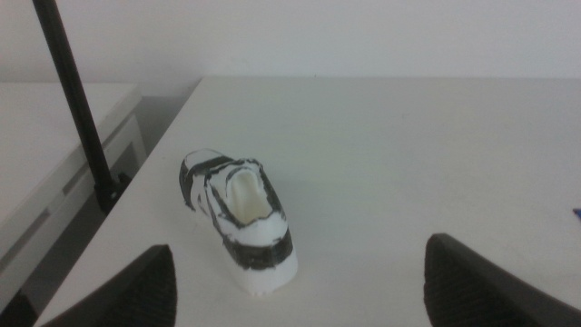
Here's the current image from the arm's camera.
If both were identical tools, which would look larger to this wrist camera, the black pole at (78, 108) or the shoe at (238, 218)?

the shoe

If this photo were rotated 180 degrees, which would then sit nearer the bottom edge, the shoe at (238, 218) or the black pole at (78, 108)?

the black pole

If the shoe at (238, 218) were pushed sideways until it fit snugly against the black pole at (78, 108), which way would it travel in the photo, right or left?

left

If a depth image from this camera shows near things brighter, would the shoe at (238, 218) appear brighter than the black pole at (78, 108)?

yes

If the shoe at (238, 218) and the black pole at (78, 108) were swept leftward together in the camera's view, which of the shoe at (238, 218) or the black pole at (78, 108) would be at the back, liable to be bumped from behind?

the shoe

